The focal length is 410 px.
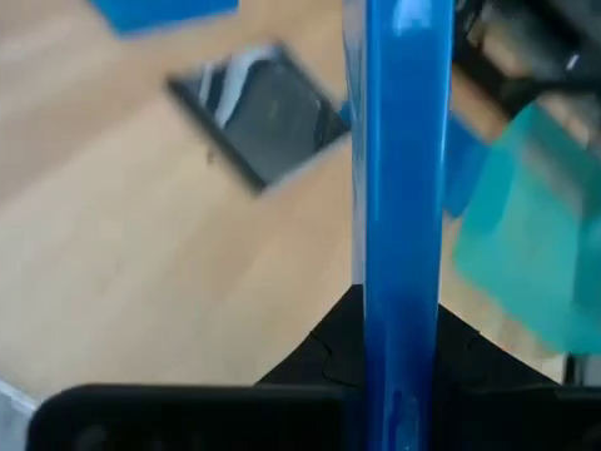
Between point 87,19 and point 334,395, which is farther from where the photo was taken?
point 87,19

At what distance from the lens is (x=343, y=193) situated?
0.38 meters

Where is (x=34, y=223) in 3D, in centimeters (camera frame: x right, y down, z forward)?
(-16.7, -0.1, 26.3)

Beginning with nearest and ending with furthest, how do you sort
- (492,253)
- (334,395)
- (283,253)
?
(334,395)
(283,253)
(492,253)

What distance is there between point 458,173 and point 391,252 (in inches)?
17.30

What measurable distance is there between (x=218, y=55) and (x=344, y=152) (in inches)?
5.94

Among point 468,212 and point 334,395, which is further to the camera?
point 468,212

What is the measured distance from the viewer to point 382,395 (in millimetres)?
67

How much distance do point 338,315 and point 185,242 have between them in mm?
235

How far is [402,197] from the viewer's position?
0.06 metres

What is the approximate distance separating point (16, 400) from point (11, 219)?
107 mm

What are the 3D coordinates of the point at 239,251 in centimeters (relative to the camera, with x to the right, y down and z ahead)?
(-4.6, 2.0, 31.4)

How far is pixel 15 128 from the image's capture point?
0.930ft

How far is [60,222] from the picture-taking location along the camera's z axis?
0.27 metres

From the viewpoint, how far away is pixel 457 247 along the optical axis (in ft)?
1.32

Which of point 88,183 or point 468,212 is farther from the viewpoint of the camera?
point 468,212

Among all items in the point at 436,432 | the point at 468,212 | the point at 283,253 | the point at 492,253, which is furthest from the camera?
the point at 468,212

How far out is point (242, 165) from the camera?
344 mm

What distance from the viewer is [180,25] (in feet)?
1.26

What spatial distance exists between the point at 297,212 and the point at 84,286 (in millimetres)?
169

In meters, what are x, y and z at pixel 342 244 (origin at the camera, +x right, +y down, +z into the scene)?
(0.038, 0.017, 0.358)

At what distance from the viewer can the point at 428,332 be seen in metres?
0.06

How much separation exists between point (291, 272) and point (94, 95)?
0.20 metres
